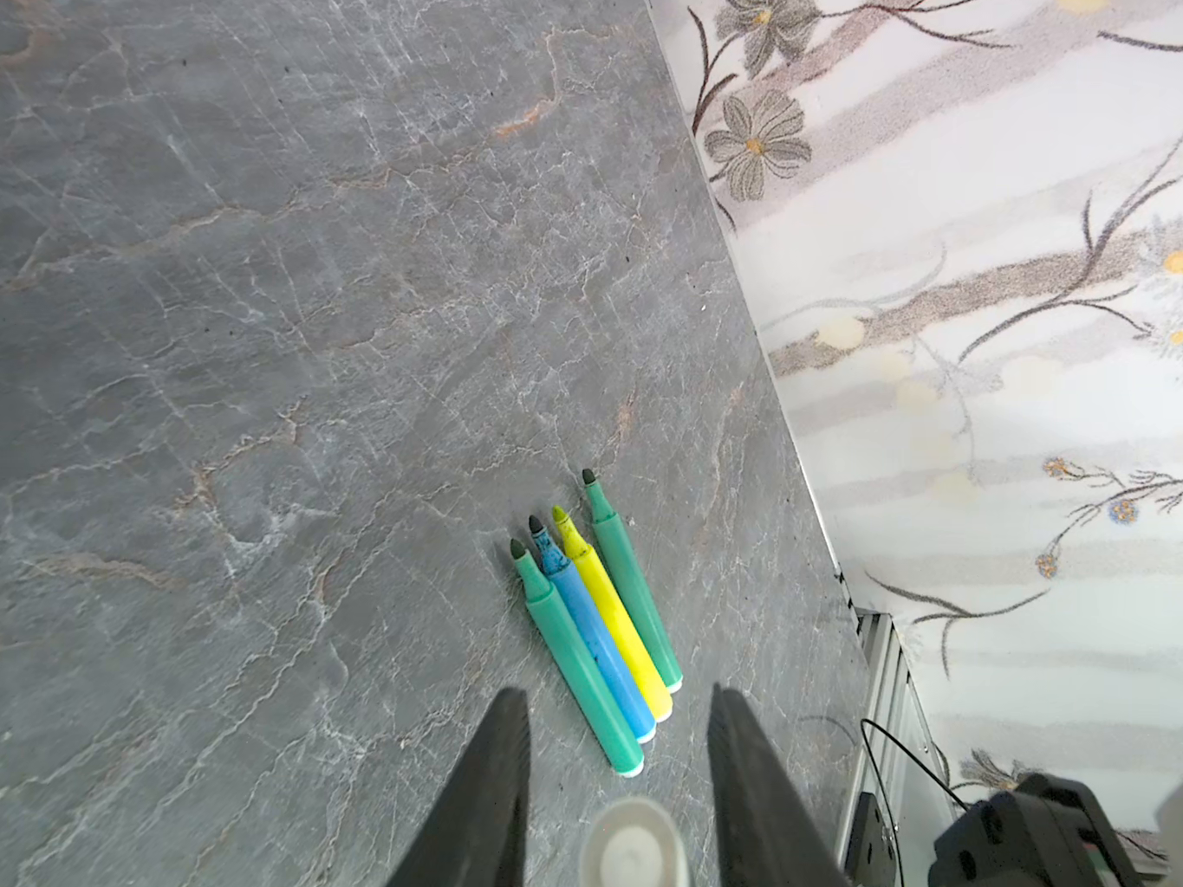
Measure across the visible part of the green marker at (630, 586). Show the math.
Physical size ≈ 12.1 cm
Edges: (584, 469), (672, 692)
Size in pixels = √((672 - 584)² + (692 - 469)²) = 240 px
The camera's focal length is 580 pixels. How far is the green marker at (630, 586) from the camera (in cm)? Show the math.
Distance = focal length × physical size / size in pixels = 580 × 12.1 / 240 = 29.2 cm
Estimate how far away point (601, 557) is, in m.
0.31
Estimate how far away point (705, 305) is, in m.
0.48
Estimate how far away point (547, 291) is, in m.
0.32
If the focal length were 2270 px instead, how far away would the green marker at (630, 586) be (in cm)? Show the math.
Distance = focal length × physical size / size in pixels = 2270 × 12.1 / 240 = 114.4 cm
